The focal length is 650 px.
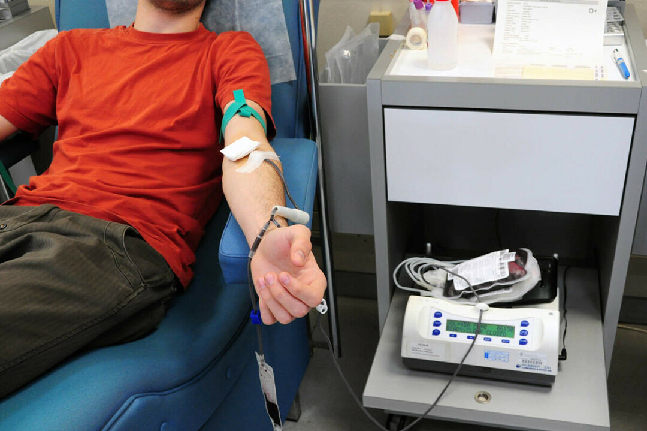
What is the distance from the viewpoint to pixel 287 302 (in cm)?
96

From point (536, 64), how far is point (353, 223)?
0.59 meters

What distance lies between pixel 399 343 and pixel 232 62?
0.74 m

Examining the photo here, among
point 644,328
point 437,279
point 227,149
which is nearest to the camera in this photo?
point 227,149

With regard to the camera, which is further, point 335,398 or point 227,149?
point 335,398

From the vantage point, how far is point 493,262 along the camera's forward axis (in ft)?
4.60

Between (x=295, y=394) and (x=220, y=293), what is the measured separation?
0.43 meters

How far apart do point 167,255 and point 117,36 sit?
645 mm

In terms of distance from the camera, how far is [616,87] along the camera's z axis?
1.17 m

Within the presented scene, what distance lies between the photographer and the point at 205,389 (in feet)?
3.94

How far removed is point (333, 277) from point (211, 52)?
64 centimetres

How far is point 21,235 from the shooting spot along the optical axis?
3.88 ft

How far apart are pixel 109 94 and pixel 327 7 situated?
0.73m

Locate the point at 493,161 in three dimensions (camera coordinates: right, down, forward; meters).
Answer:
(0.34, -0.11, 1.31)

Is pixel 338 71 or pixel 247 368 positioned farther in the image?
pixel 338 71

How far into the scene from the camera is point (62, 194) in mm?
1399

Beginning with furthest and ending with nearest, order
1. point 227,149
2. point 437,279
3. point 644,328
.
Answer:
point 644,328
point 437,279
point 227,149

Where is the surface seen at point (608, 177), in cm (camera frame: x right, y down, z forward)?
(55, -7, 125)

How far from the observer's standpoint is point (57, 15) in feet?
5.74

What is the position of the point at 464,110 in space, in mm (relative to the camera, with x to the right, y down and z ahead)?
(278, -206, 1281)

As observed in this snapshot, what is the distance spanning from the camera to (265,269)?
1027mm

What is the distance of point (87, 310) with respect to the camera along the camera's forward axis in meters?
1.10
